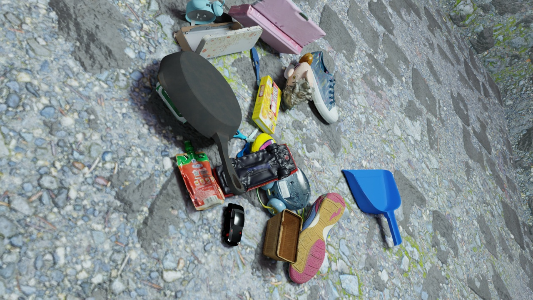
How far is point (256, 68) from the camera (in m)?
1.066
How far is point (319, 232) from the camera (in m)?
0.907
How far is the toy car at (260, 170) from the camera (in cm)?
87.1
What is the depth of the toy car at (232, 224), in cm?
82.2
